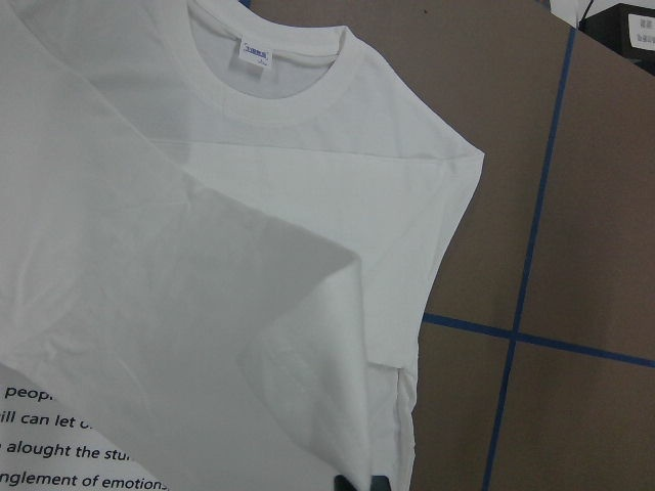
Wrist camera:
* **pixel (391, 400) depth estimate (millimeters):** 495
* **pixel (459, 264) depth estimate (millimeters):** 538
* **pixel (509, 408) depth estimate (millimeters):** 575
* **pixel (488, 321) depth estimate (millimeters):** 558
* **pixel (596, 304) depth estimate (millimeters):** 636
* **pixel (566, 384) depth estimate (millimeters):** 616
